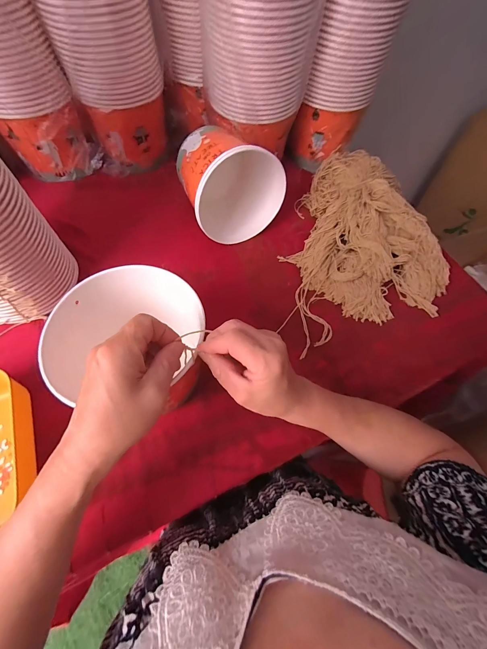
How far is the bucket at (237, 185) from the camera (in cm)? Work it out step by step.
Edges: (220, 127), (220, 244)
Real size ≈ 20.8 cm
Size in the image = 244 - 127 = 117 px
Focal length ≈ 270 px
Distance from the camera = focal length × real size / size in the image = 270 × 20.8 / 117 = 48.0 cm
